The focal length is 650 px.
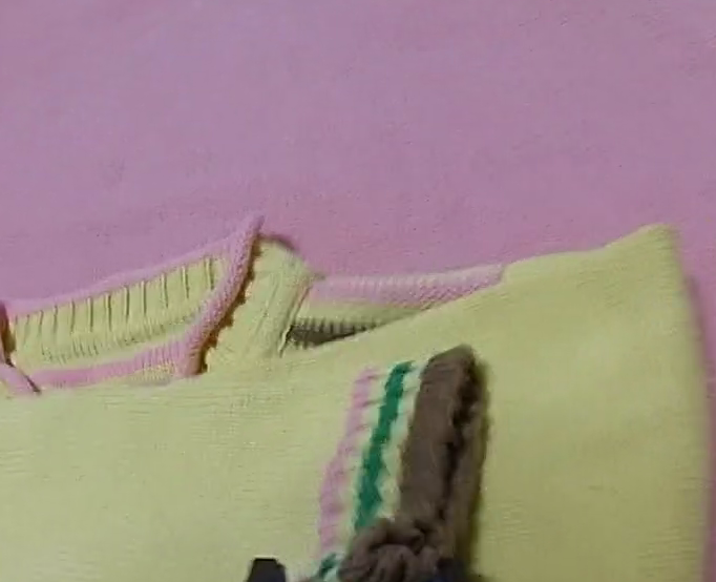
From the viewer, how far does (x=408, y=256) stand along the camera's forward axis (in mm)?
187

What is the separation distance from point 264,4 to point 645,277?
0.993ft

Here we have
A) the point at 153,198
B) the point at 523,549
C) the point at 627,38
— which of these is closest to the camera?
the point at 523,549

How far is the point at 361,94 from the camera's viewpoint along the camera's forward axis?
25.6cm

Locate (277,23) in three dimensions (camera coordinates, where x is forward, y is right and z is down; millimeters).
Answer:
(334, -43, -150)

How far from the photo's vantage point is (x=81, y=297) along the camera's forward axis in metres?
0.231

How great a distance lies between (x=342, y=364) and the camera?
0.532 ft

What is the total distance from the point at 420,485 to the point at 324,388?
0.046 meters

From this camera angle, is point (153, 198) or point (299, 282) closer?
point (299, 282)

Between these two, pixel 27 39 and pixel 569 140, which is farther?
pixel 27 39

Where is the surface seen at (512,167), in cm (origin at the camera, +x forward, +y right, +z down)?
(19.8, 4.8, -4.0)

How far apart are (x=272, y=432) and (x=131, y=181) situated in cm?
17.3

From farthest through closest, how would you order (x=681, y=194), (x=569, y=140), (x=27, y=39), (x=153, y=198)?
(x=27, y=39)
(x=153, y=198)
(x=569, y=140)
(x=681, y=194)

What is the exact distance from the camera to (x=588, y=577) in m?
0.110

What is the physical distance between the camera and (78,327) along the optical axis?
0.225 meters

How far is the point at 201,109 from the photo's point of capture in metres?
0.299

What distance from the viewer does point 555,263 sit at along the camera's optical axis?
0.517 ft

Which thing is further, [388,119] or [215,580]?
[388,119]

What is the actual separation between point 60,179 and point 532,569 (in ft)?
0.996

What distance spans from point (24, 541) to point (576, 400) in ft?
0.520

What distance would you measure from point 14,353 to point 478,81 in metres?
0.210

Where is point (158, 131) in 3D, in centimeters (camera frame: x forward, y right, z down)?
(30.3, -9.8, -8.2)

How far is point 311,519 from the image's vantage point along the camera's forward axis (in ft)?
0.448
